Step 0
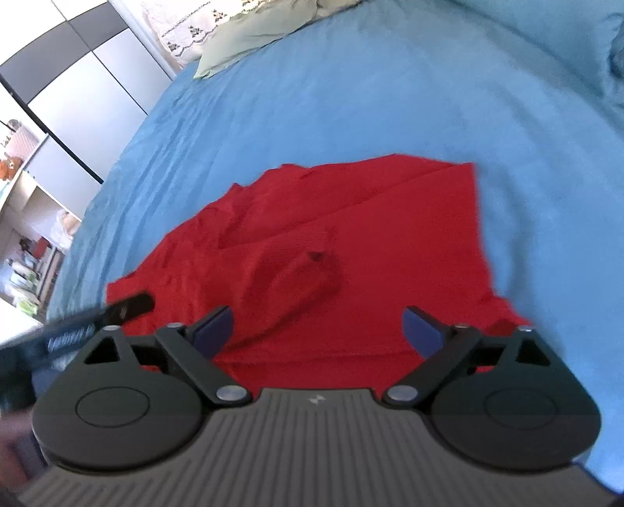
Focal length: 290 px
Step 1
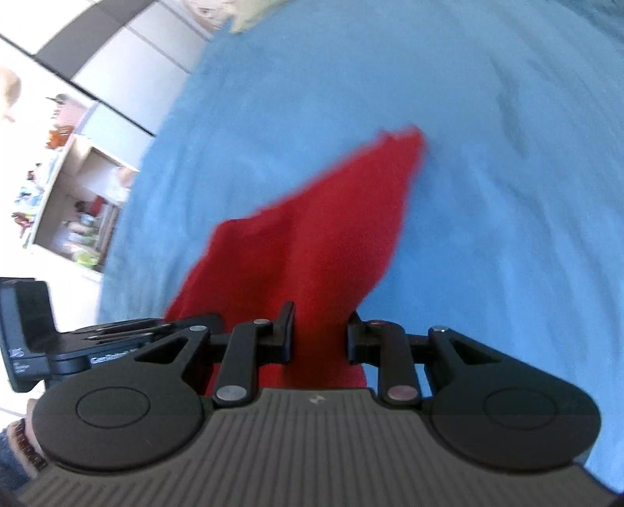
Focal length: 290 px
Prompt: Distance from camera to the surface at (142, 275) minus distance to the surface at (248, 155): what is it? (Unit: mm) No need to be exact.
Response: The gap is 75 mm.

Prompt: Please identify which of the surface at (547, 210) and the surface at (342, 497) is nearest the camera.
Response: Looks like the surface at (342, 497).

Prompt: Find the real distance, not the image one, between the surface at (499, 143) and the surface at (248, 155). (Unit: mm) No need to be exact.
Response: Just about 350 mm.

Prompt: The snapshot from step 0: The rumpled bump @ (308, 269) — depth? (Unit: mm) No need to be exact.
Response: Maybe 251 mm.

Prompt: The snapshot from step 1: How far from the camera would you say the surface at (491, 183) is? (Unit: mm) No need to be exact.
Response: Approximately 197 mm.

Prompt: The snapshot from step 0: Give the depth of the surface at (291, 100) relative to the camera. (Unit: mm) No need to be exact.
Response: Depth: 485 mm.

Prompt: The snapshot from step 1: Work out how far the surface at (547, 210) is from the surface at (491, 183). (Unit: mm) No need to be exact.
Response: ~52 mm

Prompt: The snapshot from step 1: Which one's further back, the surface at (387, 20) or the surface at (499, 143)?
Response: The surface at (387, 20) is farther.

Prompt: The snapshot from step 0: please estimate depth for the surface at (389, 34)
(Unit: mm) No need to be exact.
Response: Roughly 509 mm.

